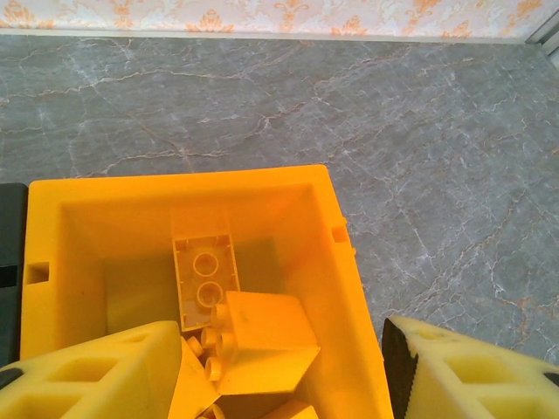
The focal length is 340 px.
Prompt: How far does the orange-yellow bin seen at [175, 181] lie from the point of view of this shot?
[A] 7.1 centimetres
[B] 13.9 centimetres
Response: [B] 13.9 centimetres

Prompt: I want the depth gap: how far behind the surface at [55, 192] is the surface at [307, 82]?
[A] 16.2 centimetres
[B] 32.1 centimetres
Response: [A] 16.2 centimetres

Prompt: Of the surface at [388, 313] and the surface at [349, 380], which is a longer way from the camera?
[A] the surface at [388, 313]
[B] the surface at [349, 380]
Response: [A] the surface at [388, 313]

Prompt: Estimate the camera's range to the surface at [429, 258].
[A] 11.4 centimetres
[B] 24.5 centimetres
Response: [B] 24.5 centimetres

